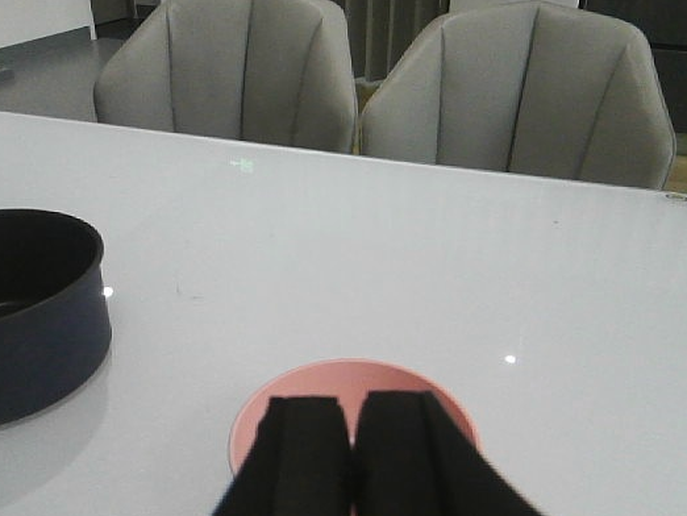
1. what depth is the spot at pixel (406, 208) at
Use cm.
75.2
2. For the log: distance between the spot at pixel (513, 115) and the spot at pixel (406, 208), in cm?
45.2
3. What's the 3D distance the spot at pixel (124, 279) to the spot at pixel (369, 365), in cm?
29.1
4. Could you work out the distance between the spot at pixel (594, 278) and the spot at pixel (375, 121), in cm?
53.6
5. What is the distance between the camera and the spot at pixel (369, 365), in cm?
40.8
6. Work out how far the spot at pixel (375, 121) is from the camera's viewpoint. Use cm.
106.3
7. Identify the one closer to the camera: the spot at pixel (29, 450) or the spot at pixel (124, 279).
spot at pixel (29, 450)
